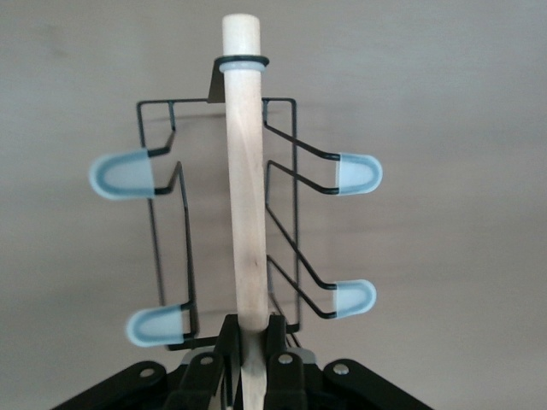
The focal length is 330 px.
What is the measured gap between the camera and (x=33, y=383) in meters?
0.433

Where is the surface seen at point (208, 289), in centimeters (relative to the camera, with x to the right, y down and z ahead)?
(-8.3, 9.8, 40.4)

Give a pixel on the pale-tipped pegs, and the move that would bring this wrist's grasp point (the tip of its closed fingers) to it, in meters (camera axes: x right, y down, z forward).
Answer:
[357,174], offset (0.048, -0.078, -0.010)

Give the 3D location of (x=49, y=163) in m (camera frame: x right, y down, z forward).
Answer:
(-0.248, -0.049, 0.359)

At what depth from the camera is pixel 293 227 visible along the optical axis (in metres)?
0.385

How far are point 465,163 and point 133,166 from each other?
35.7 cm

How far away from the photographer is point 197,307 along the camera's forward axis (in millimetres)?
410

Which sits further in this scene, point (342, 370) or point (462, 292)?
point (462, 292)

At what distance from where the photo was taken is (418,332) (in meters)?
0.428

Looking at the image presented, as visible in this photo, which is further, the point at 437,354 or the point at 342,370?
the point at 437,354

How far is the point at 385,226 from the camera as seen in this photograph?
15.29 inches

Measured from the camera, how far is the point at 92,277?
0.396m

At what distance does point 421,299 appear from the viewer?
41.5cm

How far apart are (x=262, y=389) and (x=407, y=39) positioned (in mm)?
345

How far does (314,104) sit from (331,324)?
0.882 feet

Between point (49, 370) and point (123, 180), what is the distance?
0.427m

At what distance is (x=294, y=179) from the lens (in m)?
0.370

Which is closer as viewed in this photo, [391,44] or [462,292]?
[391,44]
